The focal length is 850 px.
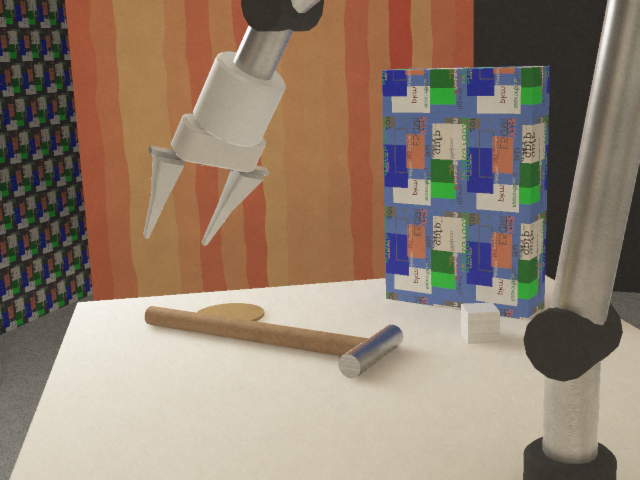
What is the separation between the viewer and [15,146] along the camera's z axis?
3935 mm

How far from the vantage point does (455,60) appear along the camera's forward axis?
1.545 meters

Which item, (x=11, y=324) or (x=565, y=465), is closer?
(x=565, y=465)

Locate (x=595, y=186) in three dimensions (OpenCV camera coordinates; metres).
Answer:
(0.186, -0.036, 0.572)

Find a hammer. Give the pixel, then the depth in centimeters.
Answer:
(285, 336), 98.4 centimeters

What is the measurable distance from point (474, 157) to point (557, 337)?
19.45 inches

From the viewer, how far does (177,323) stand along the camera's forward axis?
1.063m

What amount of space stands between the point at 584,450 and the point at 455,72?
22.28 inches

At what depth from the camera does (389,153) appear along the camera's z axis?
1.132 metres

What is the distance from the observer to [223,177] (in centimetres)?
151.7

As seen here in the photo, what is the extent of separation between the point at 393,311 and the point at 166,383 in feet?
1.141

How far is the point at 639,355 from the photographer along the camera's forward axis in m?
0.935

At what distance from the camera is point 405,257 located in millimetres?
1150

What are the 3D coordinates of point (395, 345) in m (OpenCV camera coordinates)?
(0.086, 0.121, 0.967)

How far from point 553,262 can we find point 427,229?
337.5 centimetres

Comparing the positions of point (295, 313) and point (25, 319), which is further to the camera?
point (25, 319)

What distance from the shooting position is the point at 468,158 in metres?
1.069

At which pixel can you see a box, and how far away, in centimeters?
[466,186], 107.9 centimeters

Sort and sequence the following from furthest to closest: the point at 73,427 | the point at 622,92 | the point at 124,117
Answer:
the point at 124,117, the point at 73,427, the point at 622,92
